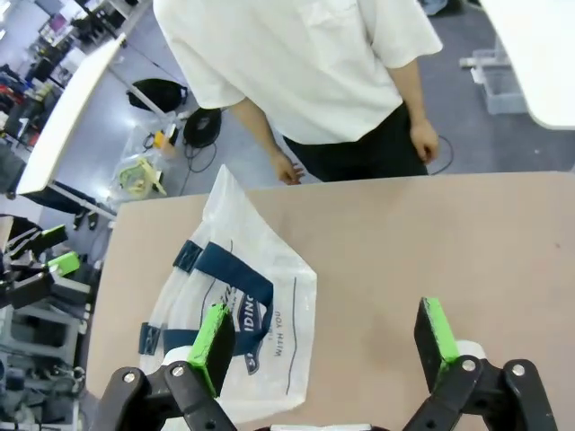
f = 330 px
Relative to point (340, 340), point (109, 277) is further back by 12 inches.
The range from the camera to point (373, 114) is 24 inches.
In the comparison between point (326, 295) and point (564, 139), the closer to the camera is point (326, 295).
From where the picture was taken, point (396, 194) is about 23 inches away.
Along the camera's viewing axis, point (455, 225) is 20 inches out.
